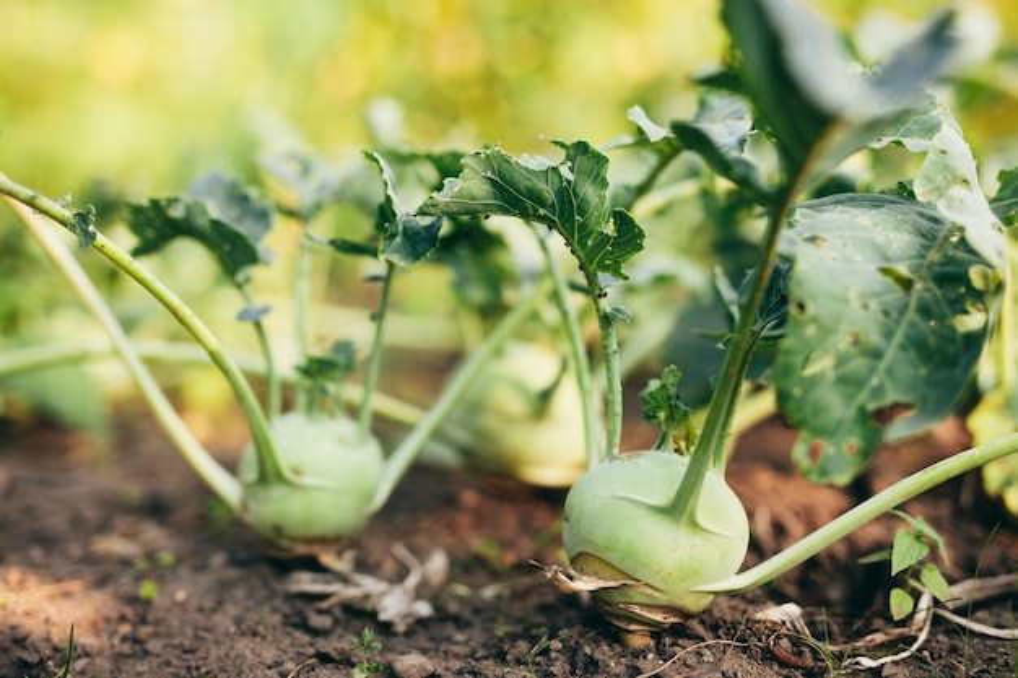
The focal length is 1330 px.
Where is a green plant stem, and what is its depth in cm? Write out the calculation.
Pixel: (732, 374)
Edges: (683, 517), (791, 182)
Span in pixels = sqrt((791 - 683)^2 + (517 - 182)^2) = 352 px
Real span ≈ 14.3 cm
Distance = focal length * real span / span in pixels = 1330 * 14.3 / 352 = 54.0 cm
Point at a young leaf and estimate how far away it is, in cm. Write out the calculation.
Pixel: (548, 200)
Edges: (446, 181), (643, 233)
Span in pixels = sqrt((643 - 446)^2 + (233 - 181)^2) = 204 px
Real span ≈ 9.0 cm
Distance = focal length * real span / span in pixels = 1330 * 9.0 / 204 = 58.7 cm
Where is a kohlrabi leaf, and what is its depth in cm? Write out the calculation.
Pixel: (875, 324)
Edges: (830, 480), (911, 200)
Span in pixels = sqrt((911 - 830)^2 + (480 - 200)^2) = 291 px
Real span ≈ 11.7 cm
Distance = focal length * real span / span in pixels = 1330 * 11.7 / 291 = 53.5 cm
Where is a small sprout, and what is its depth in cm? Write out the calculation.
Pixel: (911, 565)
Edges: (911, 613), (916, 517)
Span in pixels = sqrt((916 - 911)^2 + (613 - 517)^2) = 96 px
Real span ≈ 4.4 cm
Distance = focal length * real span / span in pixels = 1330 * 4.4 / 96 = 61.0 cm
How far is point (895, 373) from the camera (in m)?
0.53
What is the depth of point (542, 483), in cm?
83.9
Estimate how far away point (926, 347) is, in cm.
53.8
